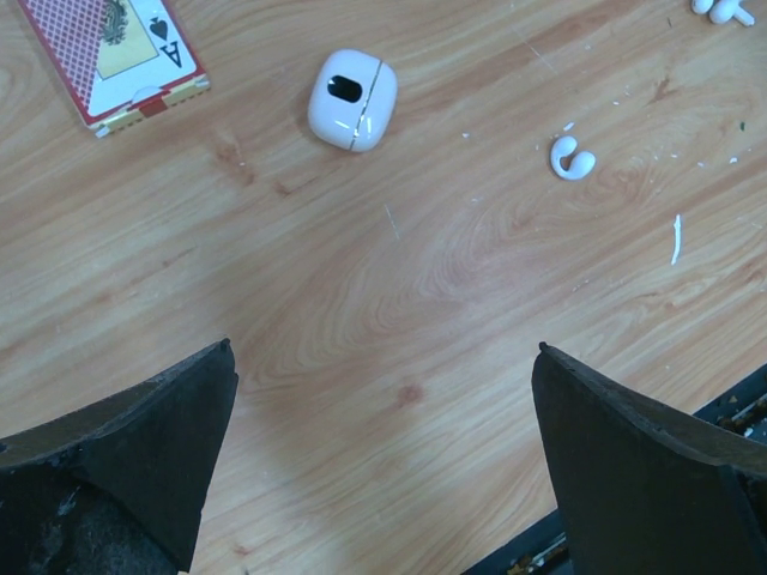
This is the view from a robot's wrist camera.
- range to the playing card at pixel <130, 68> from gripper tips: 218 mm
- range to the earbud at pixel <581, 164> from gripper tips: 232 mm
